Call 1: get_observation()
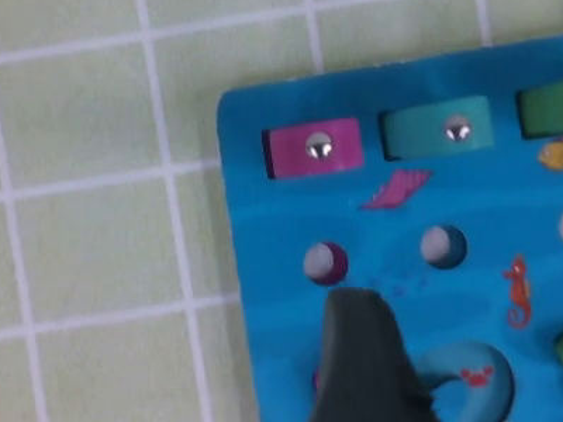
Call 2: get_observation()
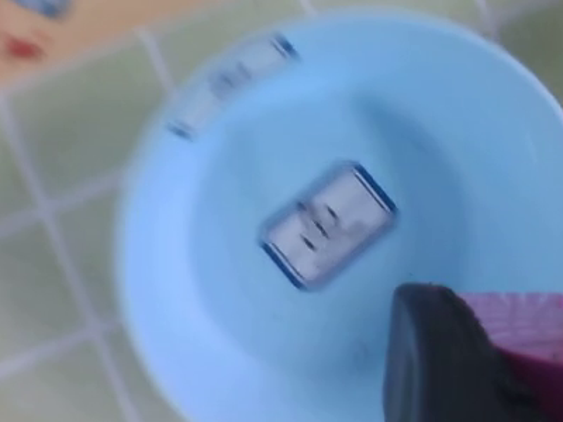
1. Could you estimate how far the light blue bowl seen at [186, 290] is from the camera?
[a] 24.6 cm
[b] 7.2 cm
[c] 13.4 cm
a
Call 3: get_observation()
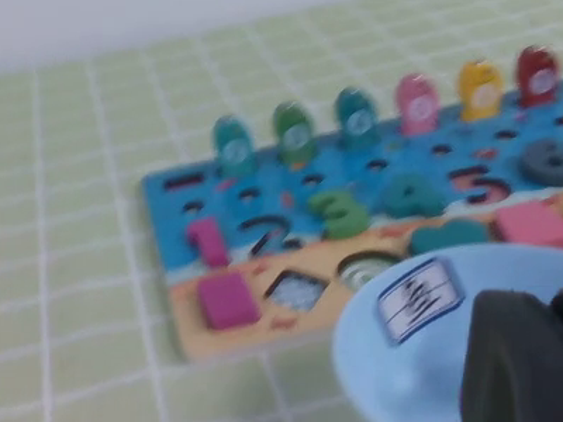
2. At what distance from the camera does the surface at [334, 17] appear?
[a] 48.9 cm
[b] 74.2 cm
b
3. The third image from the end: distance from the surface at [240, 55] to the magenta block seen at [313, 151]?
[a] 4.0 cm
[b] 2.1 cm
a
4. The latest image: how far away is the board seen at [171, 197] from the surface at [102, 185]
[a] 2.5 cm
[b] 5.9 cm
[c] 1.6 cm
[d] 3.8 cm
b
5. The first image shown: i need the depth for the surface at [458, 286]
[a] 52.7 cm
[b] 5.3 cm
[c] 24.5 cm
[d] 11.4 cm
c
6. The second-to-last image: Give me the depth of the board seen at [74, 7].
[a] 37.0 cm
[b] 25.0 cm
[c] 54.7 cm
b
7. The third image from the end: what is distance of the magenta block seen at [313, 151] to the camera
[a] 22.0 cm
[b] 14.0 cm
a
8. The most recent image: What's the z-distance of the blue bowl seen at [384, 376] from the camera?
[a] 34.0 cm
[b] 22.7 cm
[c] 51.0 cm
a
